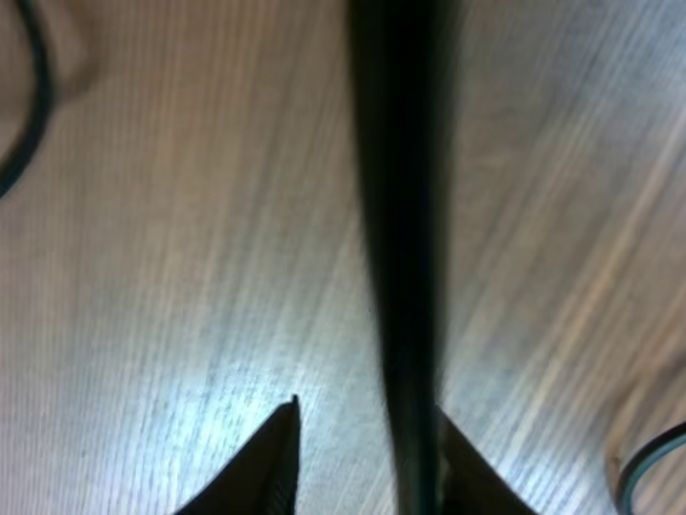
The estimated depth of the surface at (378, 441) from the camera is 18 cm.
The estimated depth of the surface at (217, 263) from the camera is 16 cm.
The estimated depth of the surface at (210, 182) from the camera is 15 cm.
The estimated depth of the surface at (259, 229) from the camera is 15 cm.
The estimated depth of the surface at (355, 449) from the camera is 18 cm.
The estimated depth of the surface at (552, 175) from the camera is 14 cm.
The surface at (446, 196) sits 15 cm from the camera.
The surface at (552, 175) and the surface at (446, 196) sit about 3 cm from each other.
